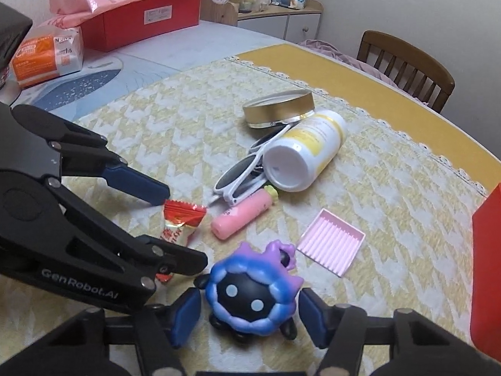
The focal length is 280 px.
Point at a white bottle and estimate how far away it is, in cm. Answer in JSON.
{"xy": [296, 157], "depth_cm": 20.3}
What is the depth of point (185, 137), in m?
0.278
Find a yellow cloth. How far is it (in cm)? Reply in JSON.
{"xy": [360, 90], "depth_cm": 41.3}
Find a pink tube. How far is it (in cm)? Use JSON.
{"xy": [242, 214], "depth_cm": 20.6}
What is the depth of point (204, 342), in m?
0.162
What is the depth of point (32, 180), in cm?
9.6
